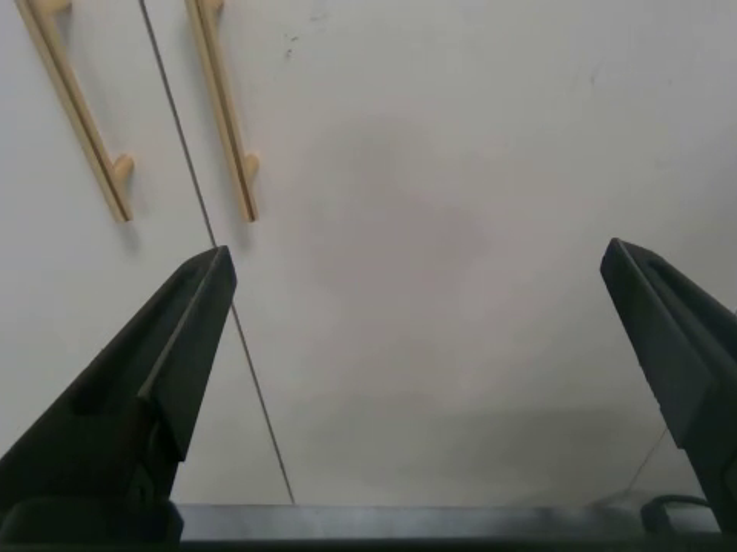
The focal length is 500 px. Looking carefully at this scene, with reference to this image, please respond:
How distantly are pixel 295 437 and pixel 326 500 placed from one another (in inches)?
6.10

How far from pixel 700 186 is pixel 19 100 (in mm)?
396

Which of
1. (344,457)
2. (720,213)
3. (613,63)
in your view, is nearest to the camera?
(613,63)

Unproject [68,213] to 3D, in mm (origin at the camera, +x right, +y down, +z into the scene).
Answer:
(-192, -40, 323)

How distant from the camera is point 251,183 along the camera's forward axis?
285 millimetres

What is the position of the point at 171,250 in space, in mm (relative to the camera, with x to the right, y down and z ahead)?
(-134, -17, 342)

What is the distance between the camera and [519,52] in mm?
250

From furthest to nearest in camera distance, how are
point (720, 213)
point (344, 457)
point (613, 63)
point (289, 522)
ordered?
point (289, 522) → point (344, 457) → point (720, 213) → point (613, 63)

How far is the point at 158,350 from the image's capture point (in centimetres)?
9.4

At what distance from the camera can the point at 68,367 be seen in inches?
17.03

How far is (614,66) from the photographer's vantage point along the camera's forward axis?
0.253 m

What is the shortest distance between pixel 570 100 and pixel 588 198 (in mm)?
68

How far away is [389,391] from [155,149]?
0.907 ft

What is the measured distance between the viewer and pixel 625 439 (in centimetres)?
50.4

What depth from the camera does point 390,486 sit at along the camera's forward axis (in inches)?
23.09

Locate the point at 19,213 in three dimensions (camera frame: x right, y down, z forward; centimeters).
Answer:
(-22.4, -4.0, 32.4)

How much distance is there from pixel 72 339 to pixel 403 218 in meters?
0.289

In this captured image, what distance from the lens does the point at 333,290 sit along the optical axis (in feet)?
1.197

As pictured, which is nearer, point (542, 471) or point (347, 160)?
point (347, 160)

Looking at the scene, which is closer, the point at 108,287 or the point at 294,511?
the point at 108,287

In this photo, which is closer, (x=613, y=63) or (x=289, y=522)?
(x=613, y=63)

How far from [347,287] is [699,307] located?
278 mm

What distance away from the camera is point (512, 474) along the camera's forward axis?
1.837 ft
